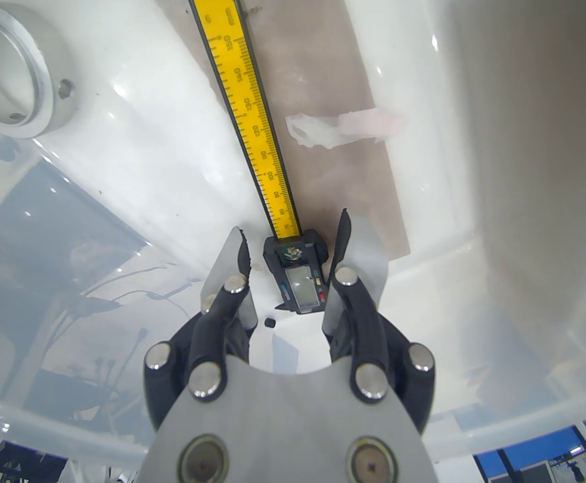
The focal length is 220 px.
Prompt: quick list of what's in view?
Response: A yellow and black digital caliper, a silver metal ring, a crumpled whitish-pink scrap, a brown sheet, a small black piece and the gripper over a shiny white surface.

Prompt: Point (x=360, y=122) — depth?
Response: 9.5 cm.

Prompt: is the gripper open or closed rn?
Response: It's open, with a clear gap between the fingers.

Prompt: So how far away from us is the digital caliper seen at (x=257, y=119) in this picture?
Response: 8.6 cm.

Prompt: closer to camera: point (x=311, y=466) or point (x=123, y=163)?
Response: Point (x=311, y=466).

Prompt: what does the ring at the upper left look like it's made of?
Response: Silver-coloured metal

